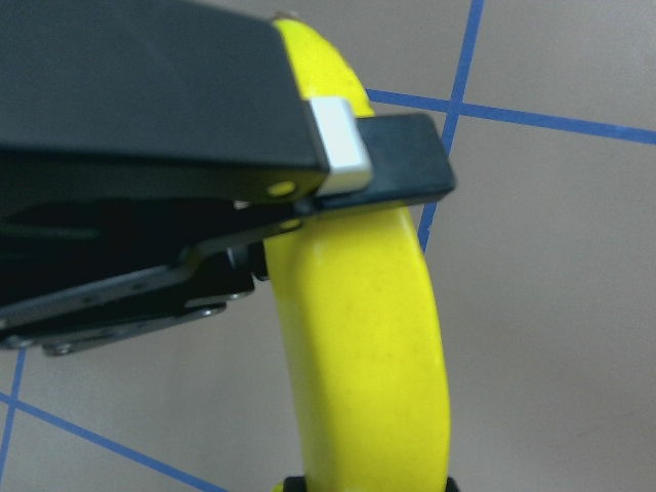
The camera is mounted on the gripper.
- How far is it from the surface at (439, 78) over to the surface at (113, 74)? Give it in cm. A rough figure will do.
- 38 cm.
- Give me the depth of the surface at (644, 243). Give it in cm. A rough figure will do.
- 36 cm.
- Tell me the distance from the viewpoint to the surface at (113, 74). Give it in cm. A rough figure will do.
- 6 cm.
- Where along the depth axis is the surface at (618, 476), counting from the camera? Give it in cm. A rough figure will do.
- 36 cm.
